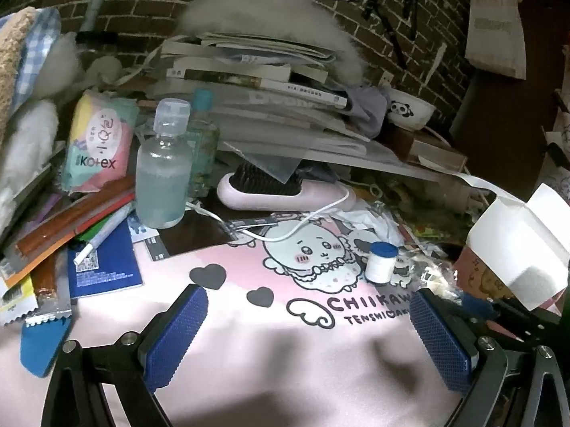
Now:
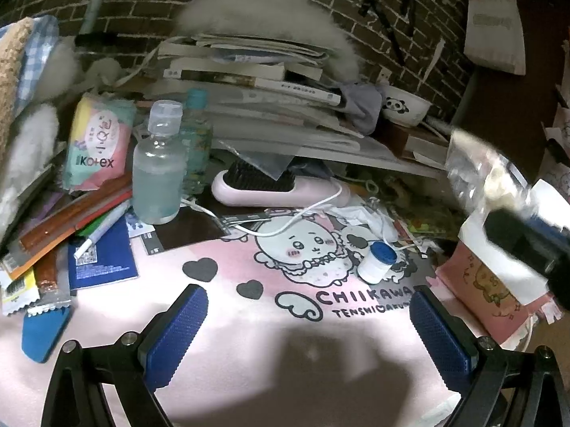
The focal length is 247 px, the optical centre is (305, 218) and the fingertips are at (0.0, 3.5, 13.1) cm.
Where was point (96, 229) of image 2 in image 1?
[97, 233]
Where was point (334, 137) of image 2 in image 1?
[340, 141]
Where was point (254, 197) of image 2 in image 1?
[260, 201]
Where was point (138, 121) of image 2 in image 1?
[140, 121]
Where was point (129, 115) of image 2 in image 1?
[132, 114]
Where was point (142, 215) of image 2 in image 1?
[145, 219]
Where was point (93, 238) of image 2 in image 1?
[94, 243]
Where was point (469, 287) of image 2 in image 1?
[475, 291]
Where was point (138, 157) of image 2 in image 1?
[142, 158]
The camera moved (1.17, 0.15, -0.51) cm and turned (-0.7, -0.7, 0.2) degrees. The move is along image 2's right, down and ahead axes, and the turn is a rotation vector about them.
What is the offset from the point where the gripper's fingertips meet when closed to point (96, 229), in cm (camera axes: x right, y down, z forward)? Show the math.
Same point in image 1: (97, 233)
Lens distortion: too large to triangulate
Depth ≈ 14.7 cm
Right of the camera ≈ -17.1 cm
Down from the camera ≈ 0.9 cm
From the fingertips = (right, down, depth) - fingertips = (-17.1, 0.9, 14.7) - (0.0, 3.5, 13.1) = (-17.1, -2.6, 1.6) cm
Between the fingers? no
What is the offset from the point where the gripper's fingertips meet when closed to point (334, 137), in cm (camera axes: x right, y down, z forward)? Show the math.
Same point in image 1: (340, 141)
Lens distortion: small
Without the rotation = (340, 141) rotated by (0.7, 0.7, -0.2) degrees = (343, 137)
Parallax in x = 343 - 334 = 9 px, too small to triangulate
Depth ≈ 31.5 cm
Right of the camera ≈ 3.8 cm
Down from the camera ≈ -10.7 cm
From the fingertips = (right, down, depth) - fingertips = (3.8, -10.7, 31.5) - (0.0, 3.5, 13.1) = (3.8, -14.2, 18.4) cm
Between the fingers? no
